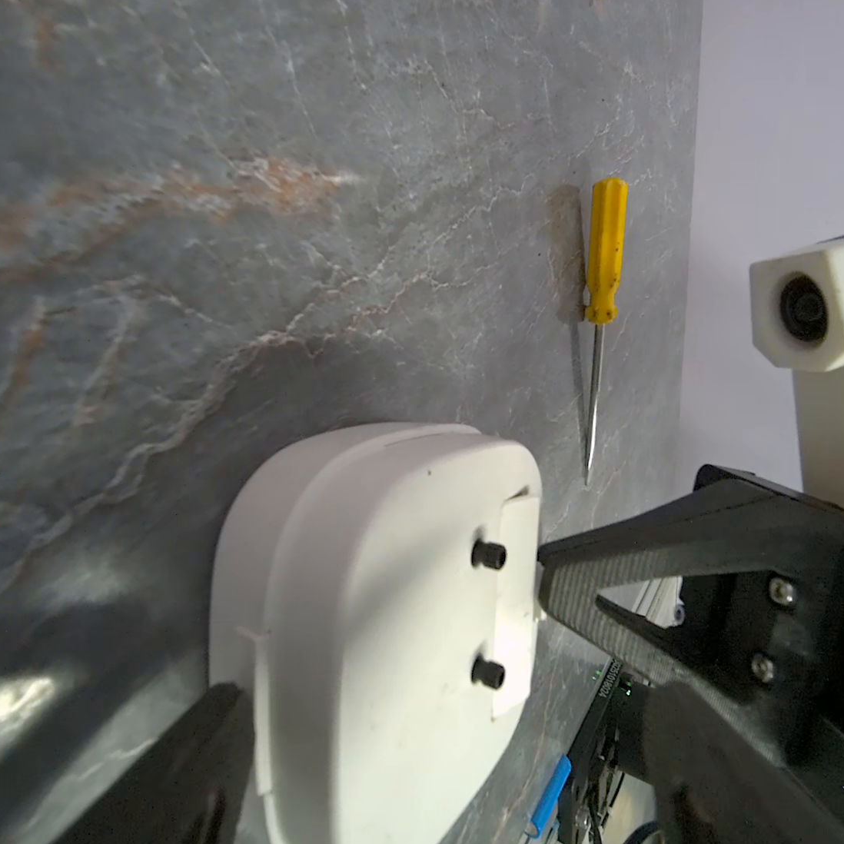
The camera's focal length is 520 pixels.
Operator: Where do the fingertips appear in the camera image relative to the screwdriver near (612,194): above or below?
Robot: Below.
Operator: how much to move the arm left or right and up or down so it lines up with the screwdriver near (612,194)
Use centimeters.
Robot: right: 8.5, up: 6.4
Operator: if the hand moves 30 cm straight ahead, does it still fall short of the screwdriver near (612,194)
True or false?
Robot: False.
